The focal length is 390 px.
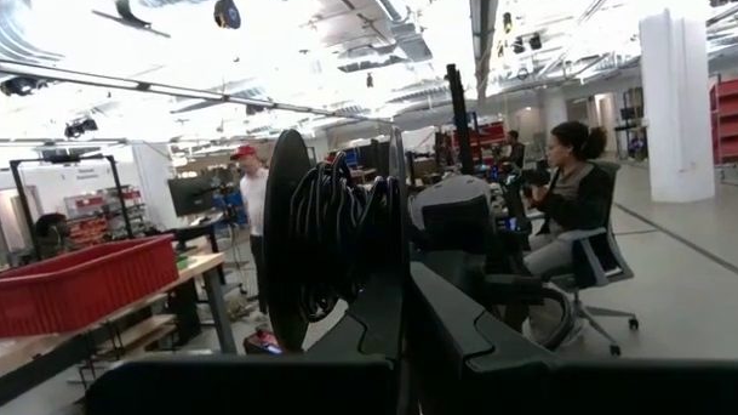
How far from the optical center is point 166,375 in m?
0.035

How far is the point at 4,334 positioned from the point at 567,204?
2718 millimetres

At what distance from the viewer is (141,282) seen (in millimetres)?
1511

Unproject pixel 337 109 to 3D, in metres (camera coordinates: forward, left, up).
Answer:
(5.620, 0.450, 1.389)

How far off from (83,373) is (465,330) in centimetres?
266.1

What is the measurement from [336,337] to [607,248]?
2.700 meters

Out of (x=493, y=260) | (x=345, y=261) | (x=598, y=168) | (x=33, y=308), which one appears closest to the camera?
(x=345, y=261)

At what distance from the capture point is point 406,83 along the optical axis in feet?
17.899

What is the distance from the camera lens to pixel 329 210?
117mm

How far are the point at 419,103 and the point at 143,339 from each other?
4426 mm

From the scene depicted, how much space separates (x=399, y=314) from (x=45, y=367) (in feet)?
8.289

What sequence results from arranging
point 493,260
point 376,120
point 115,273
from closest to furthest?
1. point 493,260
2. point 115,273
3. point 376,120

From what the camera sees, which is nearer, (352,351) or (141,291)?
(352,351)

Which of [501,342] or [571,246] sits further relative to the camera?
[571,246]

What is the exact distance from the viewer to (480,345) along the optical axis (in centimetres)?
6.1

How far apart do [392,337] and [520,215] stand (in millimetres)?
2903

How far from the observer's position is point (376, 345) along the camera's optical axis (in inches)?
2.44

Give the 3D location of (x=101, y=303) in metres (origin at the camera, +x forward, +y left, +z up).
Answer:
(1.337, 0.926, -0.333)

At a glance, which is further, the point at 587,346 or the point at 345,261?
the point at 587,346

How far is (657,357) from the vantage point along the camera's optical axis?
222.9 centimetres

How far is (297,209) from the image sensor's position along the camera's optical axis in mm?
119

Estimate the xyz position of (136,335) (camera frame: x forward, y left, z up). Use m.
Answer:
(2.183, 1.313, -0.722)

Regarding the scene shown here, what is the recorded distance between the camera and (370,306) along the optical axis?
7.6 centimetres
